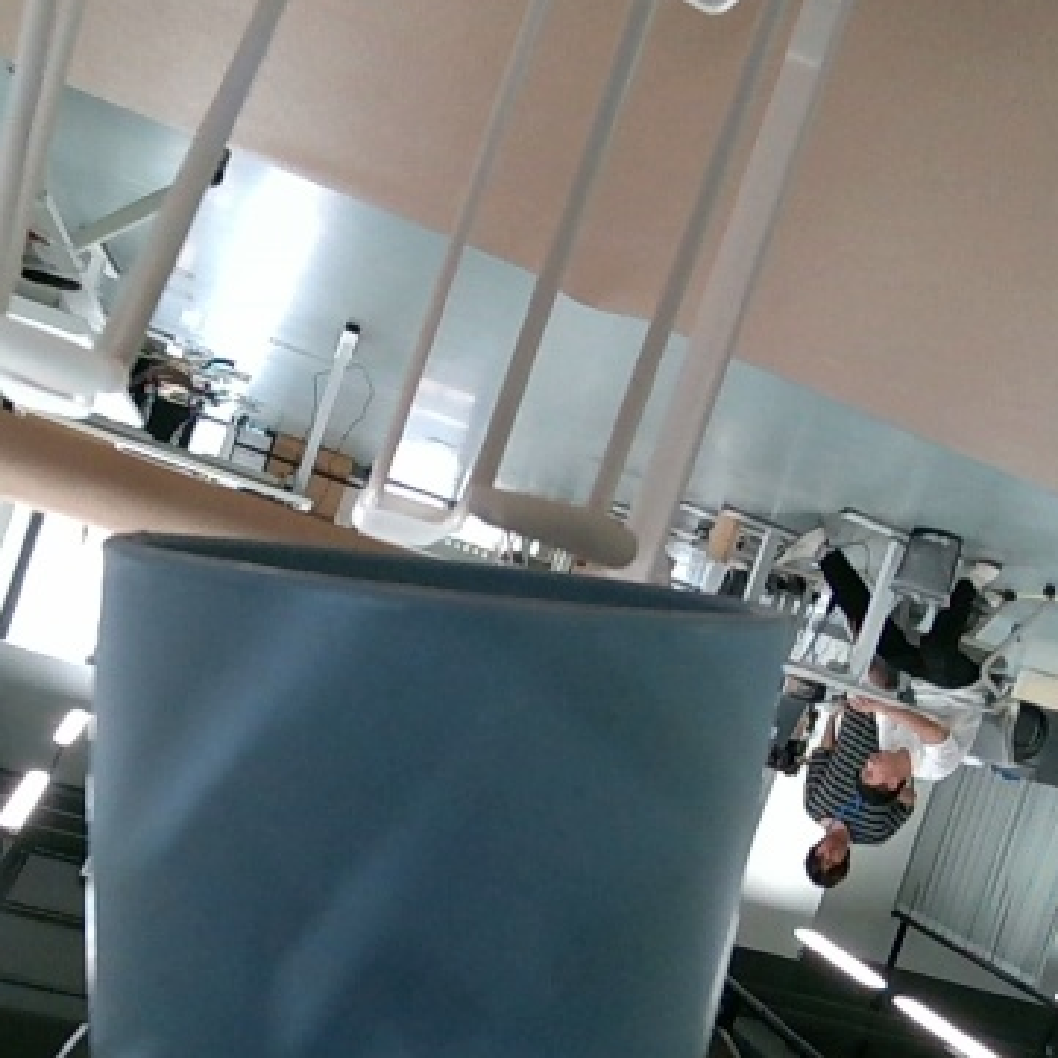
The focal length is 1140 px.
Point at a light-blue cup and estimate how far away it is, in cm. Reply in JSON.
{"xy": [426, 807], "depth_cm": 9.4}
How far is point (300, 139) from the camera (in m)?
0.479
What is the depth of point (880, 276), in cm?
43.4
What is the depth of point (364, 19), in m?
0.359
